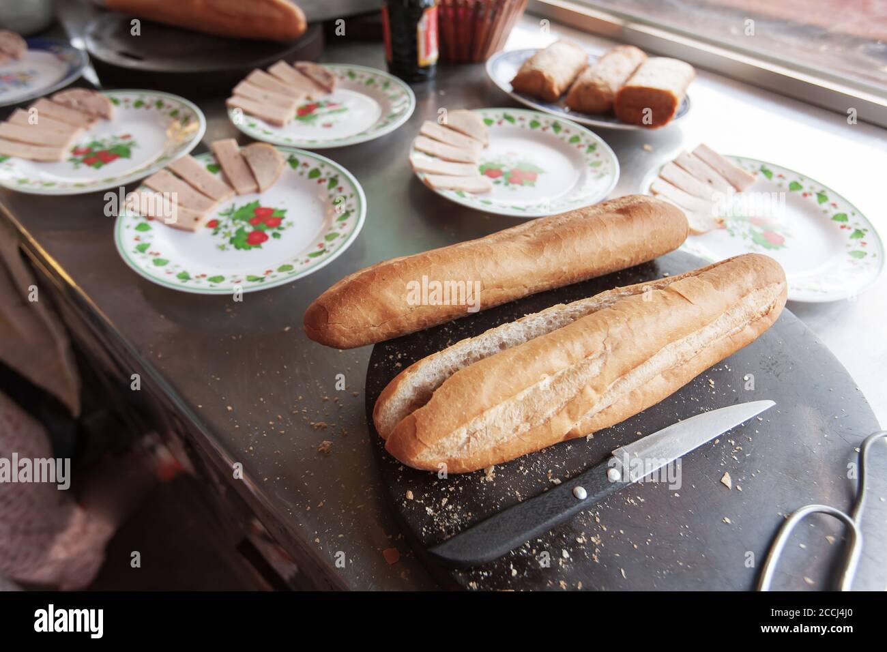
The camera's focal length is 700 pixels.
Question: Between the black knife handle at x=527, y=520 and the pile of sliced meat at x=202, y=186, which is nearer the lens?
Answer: The black knife handle is nearer the lens.

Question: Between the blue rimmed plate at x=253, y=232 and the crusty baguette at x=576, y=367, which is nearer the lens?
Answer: The crusty baguette is nearer the lens.

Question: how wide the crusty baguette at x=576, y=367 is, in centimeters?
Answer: It's about 7.4 cm across.

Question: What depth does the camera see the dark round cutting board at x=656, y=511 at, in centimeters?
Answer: Estimated at 38.1 cm.

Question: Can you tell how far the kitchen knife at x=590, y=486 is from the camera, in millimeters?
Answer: It's roughly 378 mm from the lens.

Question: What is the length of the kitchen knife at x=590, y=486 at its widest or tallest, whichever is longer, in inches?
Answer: I'd say 7.8 in.

